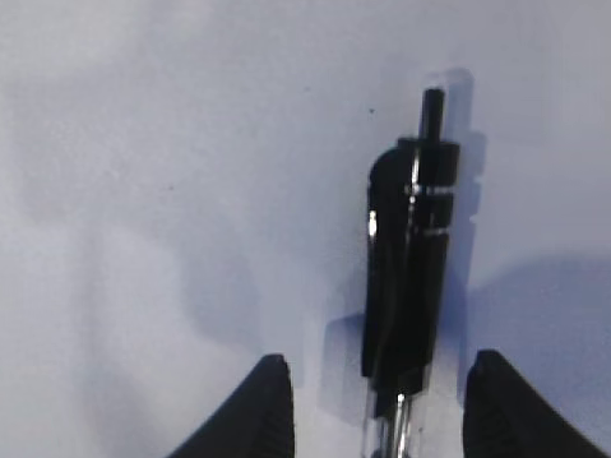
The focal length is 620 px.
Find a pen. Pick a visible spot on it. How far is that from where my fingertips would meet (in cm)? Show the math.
Where the fingertips would meet: at (373, 370), depth ≈ 12.1 cm
Pen: at (412, 180), depth ≈ 10.7 cm
Forward = object depth - fingertip depth = 10.7 - 12.1 = -1.4 cm
Right of the fingertips ≈ 0.7 cm
Down from the fingertips ≈ -3.6 cm
Distance = sqrt(forward^2 + right^2 + down^2) = sqrt((-1.4)^2 + 0.7^2 + (-3.6)^2) = 3.9 cm
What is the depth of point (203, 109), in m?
0.123
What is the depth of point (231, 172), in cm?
12.5
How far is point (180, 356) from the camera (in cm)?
13.8
